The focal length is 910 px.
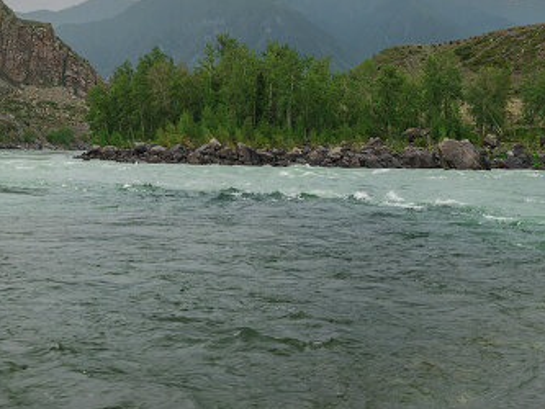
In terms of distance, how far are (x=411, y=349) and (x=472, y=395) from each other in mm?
3124

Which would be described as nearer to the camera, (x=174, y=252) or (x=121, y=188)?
(x=174, y=252)

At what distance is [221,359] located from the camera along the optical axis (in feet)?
48.4

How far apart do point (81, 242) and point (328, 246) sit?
833 centimetres

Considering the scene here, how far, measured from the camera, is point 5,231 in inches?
1396

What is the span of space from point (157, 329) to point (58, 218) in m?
25.7

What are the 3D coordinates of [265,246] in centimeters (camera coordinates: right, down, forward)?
(-10, 149, 3138)

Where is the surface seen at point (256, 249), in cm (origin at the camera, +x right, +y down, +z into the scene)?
(-42, 155, 3041)

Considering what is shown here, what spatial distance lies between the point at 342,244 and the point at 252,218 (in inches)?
434

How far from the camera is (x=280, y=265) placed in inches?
1037

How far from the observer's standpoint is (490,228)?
124 feet

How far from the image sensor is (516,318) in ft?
58.5

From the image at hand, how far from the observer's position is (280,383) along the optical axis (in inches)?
518

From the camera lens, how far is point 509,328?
16858mm

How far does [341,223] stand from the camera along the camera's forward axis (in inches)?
1581

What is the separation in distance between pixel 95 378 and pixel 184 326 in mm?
4073

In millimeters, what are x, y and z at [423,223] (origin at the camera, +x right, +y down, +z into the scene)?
(6817, 877, 40056)

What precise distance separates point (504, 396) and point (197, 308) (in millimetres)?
8765

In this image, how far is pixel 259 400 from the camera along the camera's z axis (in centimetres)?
1235
